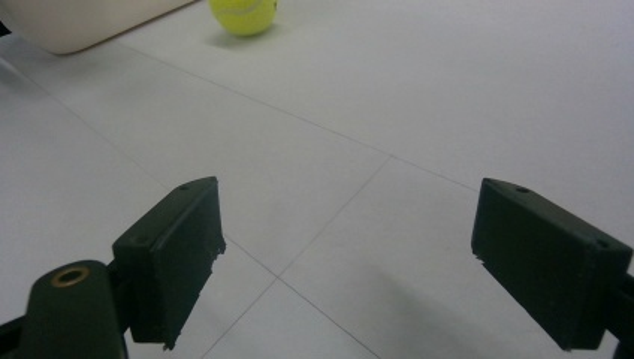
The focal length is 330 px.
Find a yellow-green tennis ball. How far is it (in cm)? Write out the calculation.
Pixel: (245, 17)
Opposite edges: (217, 17), (272, 17)
Apparent span = 272 - 217 = 55 px
True span ≈ 5.2 cm
Depth = focal length × true span / apparent span = 330 × 5.2 / 55 = 31.2 cm
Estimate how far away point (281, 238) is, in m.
0.155
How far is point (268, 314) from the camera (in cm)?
13.0
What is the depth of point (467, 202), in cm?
15.8
